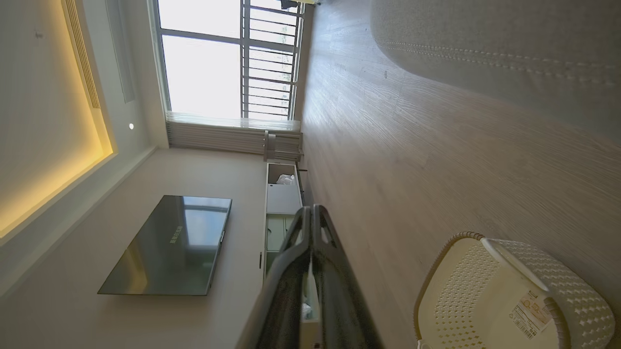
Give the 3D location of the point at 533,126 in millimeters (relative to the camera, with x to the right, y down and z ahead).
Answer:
(425, -89, 438)

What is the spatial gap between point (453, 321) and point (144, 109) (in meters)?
3.81

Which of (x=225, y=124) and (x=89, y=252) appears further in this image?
(x=225, y=124)

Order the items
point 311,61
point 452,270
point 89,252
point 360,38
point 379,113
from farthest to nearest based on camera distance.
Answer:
point 311,61
point 89,252
point 360,38
point 379,113
point 452,270

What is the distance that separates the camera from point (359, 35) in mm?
1347

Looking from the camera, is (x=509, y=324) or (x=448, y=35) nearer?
(x=448, y=35)

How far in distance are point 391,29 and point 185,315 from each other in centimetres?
187.8

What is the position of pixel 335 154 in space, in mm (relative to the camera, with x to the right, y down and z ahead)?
(186, -136, 1710)

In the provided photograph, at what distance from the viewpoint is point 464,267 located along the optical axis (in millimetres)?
423

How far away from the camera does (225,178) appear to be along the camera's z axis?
2.87 metres

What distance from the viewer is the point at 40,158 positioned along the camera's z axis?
1.90 metres

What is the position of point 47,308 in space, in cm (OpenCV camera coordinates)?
(-168.6, 86.8, 143.0)

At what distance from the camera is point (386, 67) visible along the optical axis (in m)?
1.02

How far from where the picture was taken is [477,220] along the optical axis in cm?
54.9

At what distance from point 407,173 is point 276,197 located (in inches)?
56.88

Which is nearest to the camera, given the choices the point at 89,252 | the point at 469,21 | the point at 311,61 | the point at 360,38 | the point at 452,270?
the point at 469,21

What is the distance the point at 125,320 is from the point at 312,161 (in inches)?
75.40

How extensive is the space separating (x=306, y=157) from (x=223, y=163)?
1152mm

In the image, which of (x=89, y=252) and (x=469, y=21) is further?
(x=89, y=252)

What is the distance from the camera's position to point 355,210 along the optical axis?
51.25 inches

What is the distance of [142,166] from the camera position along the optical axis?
2911 mm

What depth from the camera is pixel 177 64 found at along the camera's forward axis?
3064mm

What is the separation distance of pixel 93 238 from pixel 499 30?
2.71 m
